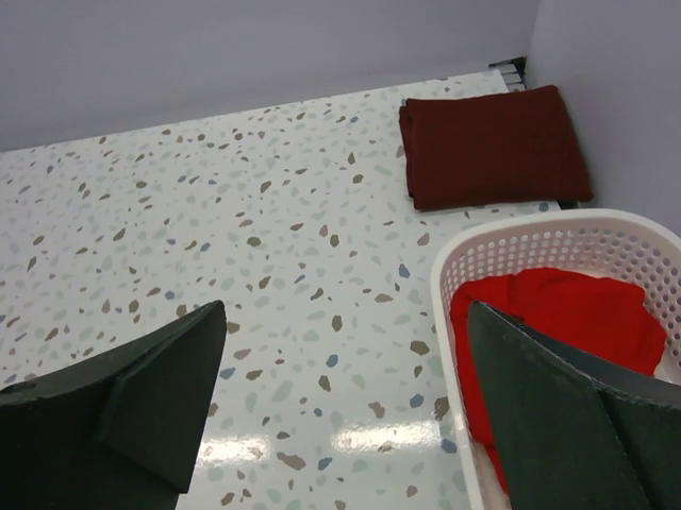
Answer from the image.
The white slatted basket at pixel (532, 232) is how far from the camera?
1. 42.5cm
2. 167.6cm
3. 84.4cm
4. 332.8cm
1
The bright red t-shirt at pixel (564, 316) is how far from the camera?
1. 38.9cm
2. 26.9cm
1
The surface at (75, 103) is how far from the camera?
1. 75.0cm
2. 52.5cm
1
